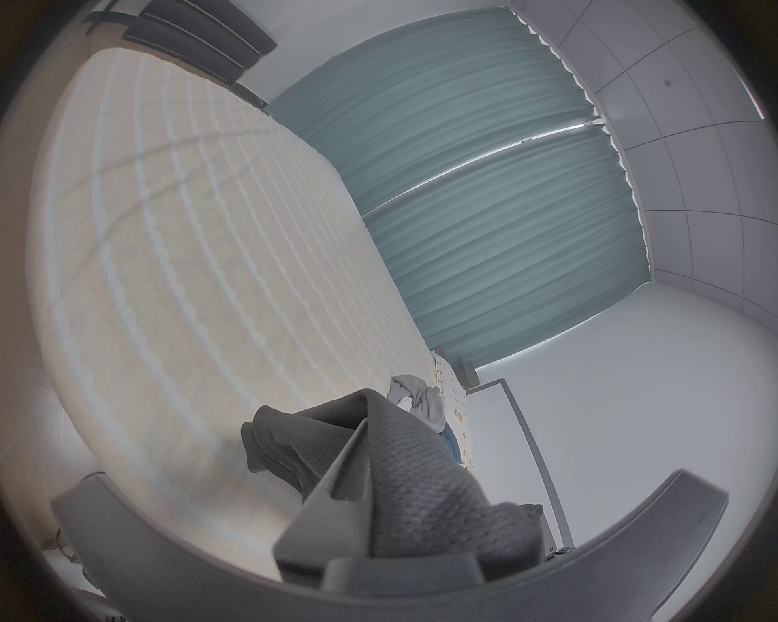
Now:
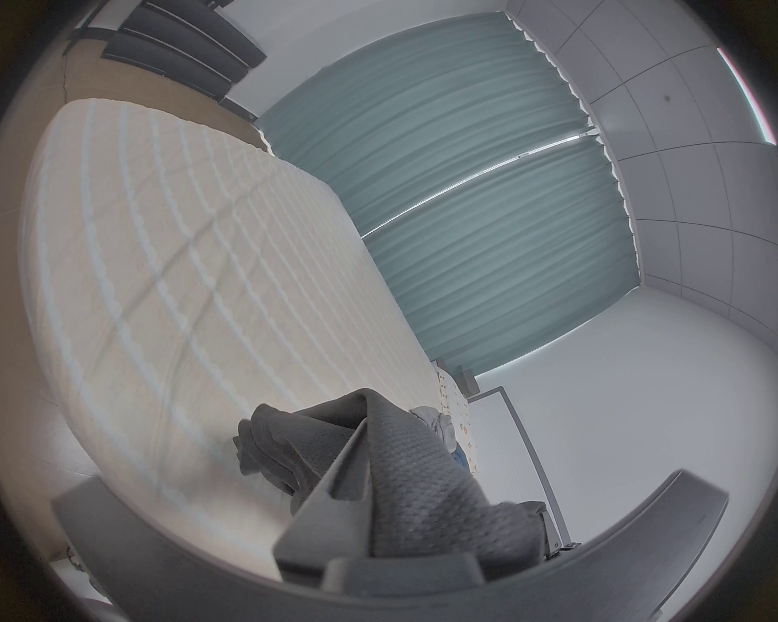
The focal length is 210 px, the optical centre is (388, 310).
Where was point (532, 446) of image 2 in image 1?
[534, 441]
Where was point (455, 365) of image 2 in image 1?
[455, 356]
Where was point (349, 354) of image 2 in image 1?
[321, 293]
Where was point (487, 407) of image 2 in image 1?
[487, 399]
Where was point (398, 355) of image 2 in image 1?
[387, 323]
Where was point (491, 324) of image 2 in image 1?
[494, 312]
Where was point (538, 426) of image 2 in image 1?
[541, 420]
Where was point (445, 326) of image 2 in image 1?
[445, 313]
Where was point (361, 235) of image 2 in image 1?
[361, 213]
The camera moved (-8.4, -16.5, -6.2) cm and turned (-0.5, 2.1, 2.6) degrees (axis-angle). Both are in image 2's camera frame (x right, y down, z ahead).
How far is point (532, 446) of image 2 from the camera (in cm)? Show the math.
Same point in image 1: (534, 441)
Lens distortion: too large to triangulate
Depth ~ 103.8 cm
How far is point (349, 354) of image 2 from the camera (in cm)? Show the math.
Same point in image 1: (321, 293)
Lens distortion: small
Corrected for the turn = (321, 293) rotated by (0.5, -2.1, -2.6) degrees = (312, 294)
Parallax in y = 294 - 354 = -60 px
Pixels from centre = 294 - 310 = -16 px
Depth = (focal length * move down - pixels from centre * move ahead) / parallax = (210 * (-16.5) - (-16) * (-6.2)) / (-60) = (-3465 - 99.2) / (-60) = -3564.2 / (-60) = 59.4 cm
